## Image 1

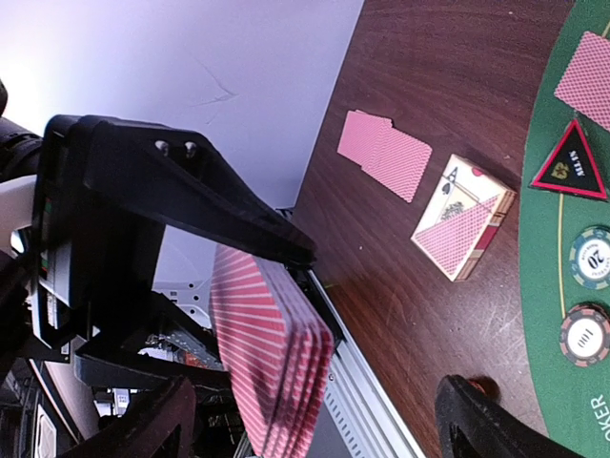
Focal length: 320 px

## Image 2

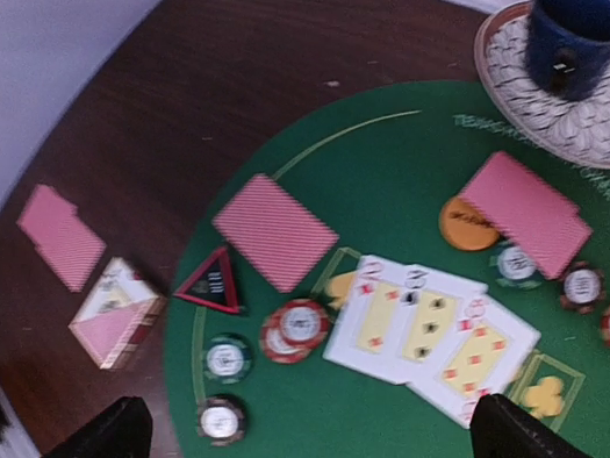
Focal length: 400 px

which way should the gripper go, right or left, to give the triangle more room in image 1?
left
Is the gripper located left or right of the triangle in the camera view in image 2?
right
